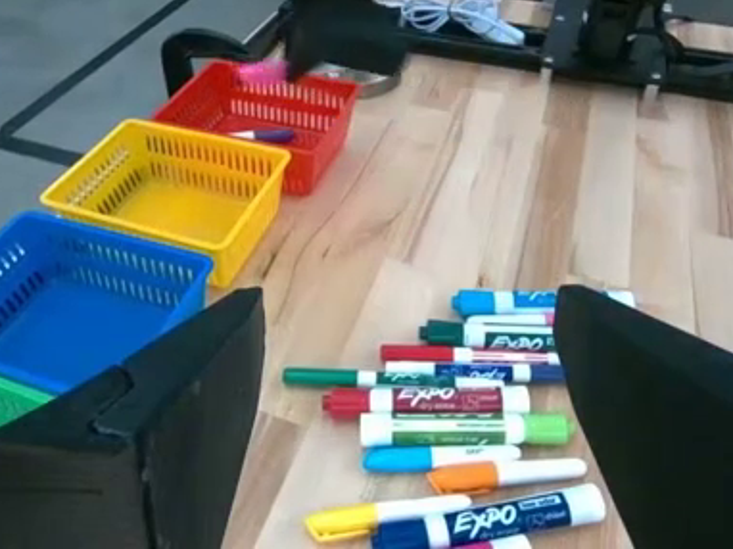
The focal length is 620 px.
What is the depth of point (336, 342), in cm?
41.5
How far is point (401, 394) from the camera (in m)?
0.366
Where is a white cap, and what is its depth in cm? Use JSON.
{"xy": [588, 507], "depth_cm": 31.6}
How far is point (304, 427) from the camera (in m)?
0.369
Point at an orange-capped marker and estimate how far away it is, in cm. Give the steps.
Location: (476, 478)
Endpoints: (430, 481), (585, 470)
Size in the image = √((585 - 430)² + (481 - 470)²) = 155 px
Real size ≈ 8.6 cm
Distance = focal length · real size / size in the image = 620 · 8.6 / 155 = 34.4 cm
